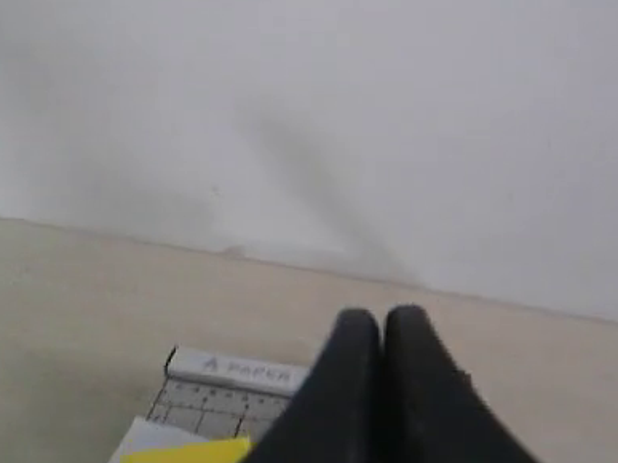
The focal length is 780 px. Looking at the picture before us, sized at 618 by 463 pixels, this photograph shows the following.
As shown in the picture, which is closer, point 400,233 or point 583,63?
point 583,63

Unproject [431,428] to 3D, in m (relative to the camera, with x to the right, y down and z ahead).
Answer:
(0.013, 0.021, 0.084)

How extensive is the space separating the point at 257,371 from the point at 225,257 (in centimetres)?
18.6

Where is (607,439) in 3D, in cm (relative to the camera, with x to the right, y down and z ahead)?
(19.7, 13.7, 52.3)

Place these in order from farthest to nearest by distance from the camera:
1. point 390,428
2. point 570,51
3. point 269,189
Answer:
point 269,189
point 570,51
point 390,428

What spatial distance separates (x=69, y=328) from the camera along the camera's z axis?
2.021ft

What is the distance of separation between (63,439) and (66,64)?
267mm

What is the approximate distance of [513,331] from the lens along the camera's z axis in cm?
60.8

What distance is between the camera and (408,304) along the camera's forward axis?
63.4cm

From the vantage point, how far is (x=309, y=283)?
0.657 meters

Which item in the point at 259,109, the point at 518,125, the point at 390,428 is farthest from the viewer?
the point at 259,109

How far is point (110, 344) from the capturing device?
1.979ft

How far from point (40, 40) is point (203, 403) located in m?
0.296

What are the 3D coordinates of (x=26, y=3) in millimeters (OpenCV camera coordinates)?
(-203, -165, 580)

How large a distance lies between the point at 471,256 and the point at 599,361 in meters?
0.121

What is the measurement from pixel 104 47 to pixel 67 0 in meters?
0.040

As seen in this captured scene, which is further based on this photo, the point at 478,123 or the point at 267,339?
the point at 267,339

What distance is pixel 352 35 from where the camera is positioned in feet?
1.714

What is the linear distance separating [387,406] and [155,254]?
0.605 metres

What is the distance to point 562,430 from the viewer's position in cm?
53.0

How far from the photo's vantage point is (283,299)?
0.642 m

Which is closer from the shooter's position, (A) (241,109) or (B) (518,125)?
(B) (518,125)

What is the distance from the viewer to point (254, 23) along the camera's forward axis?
53.7cm
